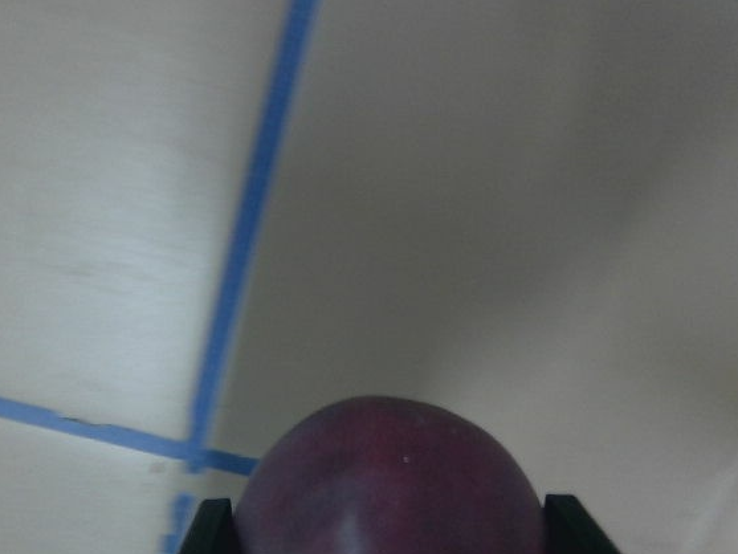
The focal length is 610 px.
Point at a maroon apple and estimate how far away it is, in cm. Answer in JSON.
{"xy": [384, 506], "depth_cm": 12.7}
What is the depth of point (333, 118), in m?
0.235
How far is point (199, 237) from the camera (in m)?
0.249
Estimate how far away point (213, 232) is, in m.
0.248
